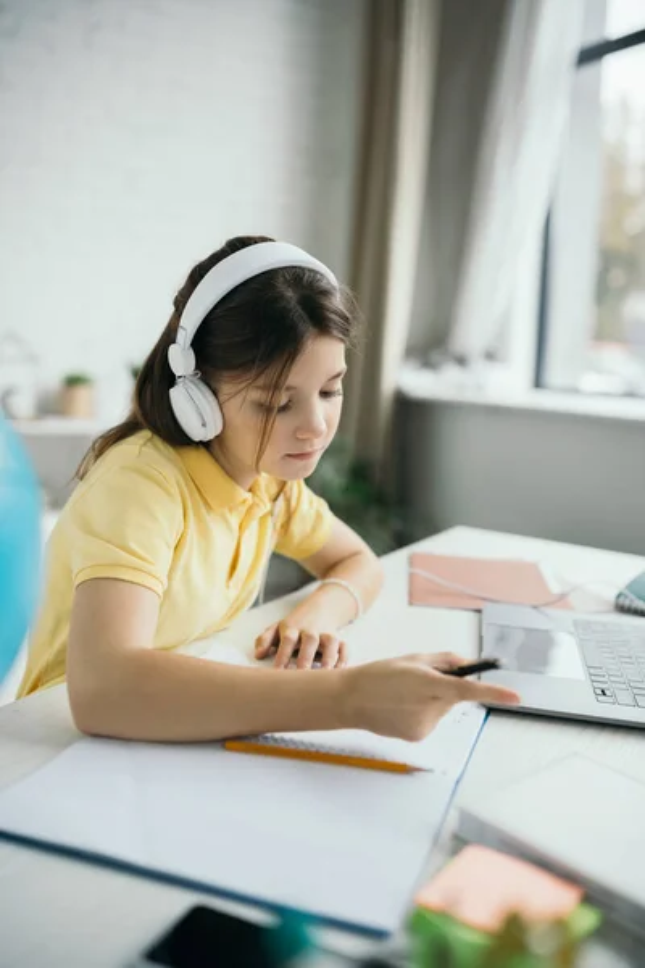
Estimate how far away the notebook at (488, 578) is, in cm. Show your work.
Endpoints: (408, 582), (568, 595)
Real size: about 23.3 cm
Apparent size = sqrt((568 - 408)^2 + (595 - 582)^2) = 161 px
Focal length: about 840 px
Depth = focal length * real size / apparent size = 840 * 23.3 / 161 = 121.6 cm
